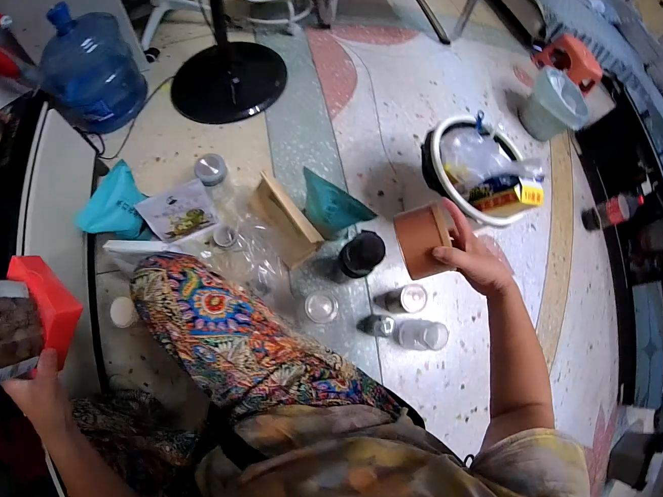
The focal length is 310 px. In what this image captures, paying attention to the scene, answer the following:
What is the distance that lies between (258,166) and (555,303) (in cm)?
110.6

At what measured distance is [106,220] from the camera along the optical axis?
1.802ft

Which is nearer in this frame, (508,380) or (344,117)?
(508,380)

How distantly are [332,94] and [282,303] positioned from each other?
26.62 inches

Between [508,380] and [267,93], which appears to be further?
[267,93]

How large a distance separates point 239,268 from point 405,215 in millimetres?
461

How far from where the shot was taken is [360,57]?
997mm

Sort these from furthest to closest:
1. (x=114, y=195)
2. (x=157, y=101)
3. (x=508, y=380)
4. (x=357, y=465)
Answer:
(x=157, y=101) > (x=114, y=195) > (x=508, y=380) > (x=357, y=465)

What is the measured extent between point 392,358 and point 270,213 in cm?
48.5

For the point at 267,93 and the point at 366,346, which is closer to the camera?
the point at 366,346

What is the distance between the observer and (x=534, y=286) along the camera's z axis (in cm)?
89.6

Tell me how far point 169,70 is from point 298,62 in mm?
463

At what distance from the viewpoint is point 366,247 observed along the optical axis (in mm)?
576

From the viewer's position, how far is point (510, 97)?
3.519 ft

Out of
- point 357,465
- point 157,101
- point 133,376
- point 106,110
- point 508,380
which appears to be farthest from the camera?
point 157,101

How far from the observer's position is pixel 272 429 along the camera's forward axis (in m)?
0.31

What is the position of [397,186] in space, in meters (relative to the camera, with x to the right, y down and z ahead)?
(0.195, -0.182, 0.889)

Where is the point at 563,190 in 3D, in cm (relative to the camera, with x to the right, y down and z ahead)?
(97.8, -25.0, 102.2)

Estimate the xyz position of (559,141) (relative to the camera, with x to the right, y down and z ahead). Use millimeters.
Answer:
(1071, -505, 1099)

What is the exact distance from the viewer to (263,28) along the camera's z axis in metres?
0.99

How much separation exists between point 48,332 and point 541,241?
4.182ft

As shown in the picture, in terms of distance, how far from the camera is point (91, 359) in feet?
1.72

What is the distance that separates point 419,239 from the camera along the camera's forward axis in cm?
40.1
